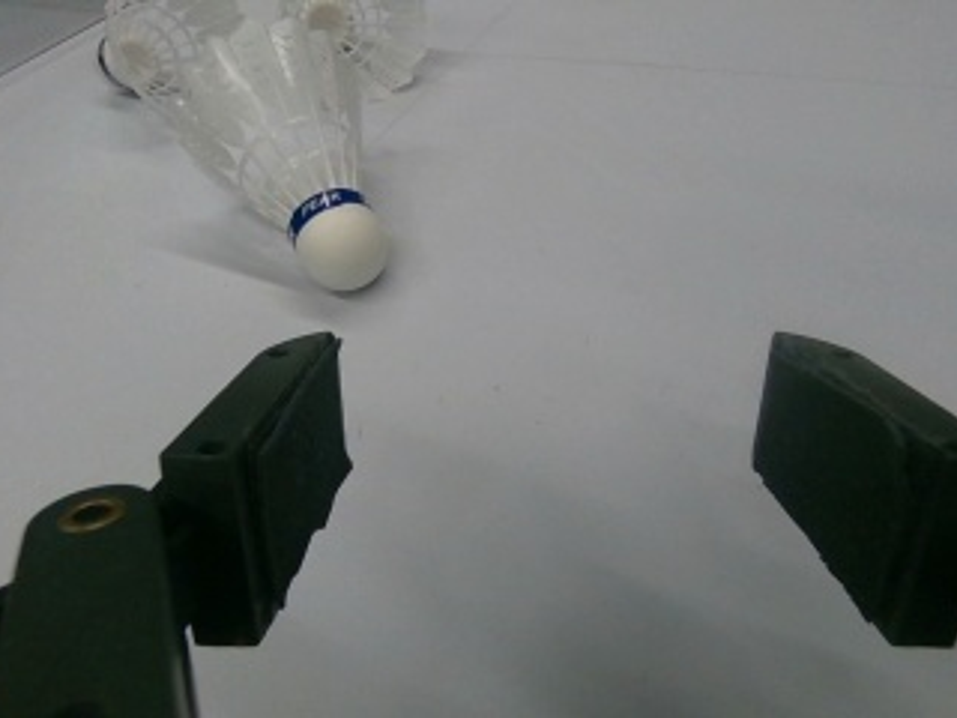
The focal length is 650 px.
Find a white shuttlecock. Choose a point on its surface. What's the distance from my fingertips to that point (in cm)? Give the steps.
Where the fingertips would meet: at (549, 396), depth ≈ 11.2 cm
White shuttlecock: at (267, 121), depth ≈ 18.7 cm
Forward = object depth − fingertip depth = 18.7 − 11.2 = 7.5 cm
Right of the fingertips ≈ -7.5 cm
Down from the fingertips ≈ -7.5 cm
Straight-line distance = √(forward² + right² + down²) = √(7.5² + (-7.5)² + (-7.5)²) = 13.0 cm
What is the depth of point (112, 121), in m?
0.297
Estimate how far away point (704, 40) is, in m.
0.275
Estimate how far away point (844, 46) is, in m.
0.259
